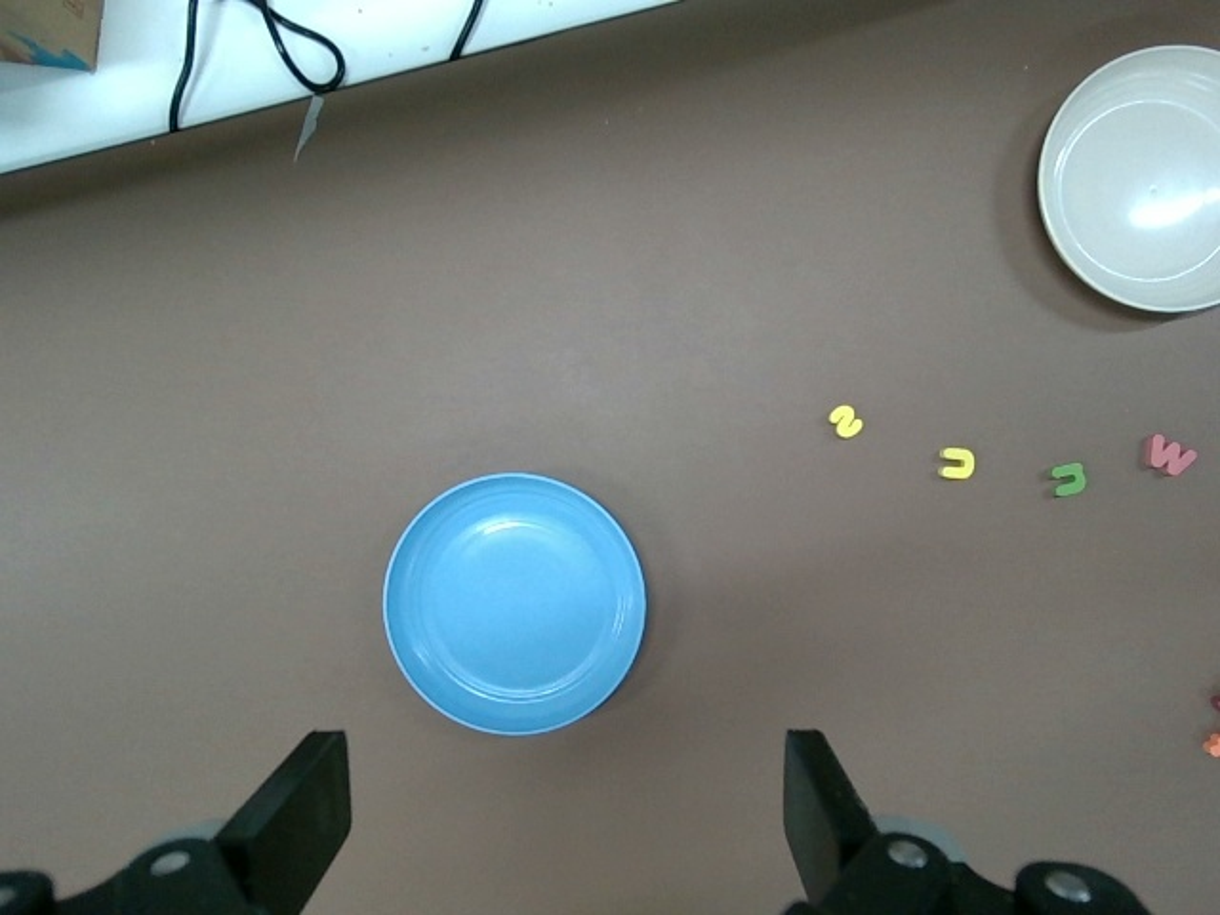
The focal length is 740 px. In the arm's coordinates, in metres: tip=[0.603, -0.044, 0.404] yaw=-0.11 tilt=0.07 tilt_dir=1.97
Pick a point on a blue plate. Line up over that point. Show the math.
Blue plate: at (515, 580)
Where the gripper would land: (620, 532)
Gap right in the image: about -0.083 m
Gap up in the image: about -0.036 m
Image right, in the arm's axes = (cos(yaw), sin(yaw)) = (cos(-0.11), sin(-0.11)) = (0.994, -0.110)
Image up, in the arm's axes = (-sin(yaw), cos(yaw)) = (0.110, 0.994)
Move = gap right * image right + gap up * image up = -0.083 * (0.994, -0.110) + (-0.036) * (0.110, 0.994) = (-0.086, -0.027) m
New position = tip + move = (0.603, -0.044) + (-0.086, -0.027) = (0.517, -0.071) m
Distance to move = sqrt((-0.086)^2 + (-0.027)^2) = 0.090 m
Lined up before moving (within 0.02 m)? 0.090 >= 0.02, so no
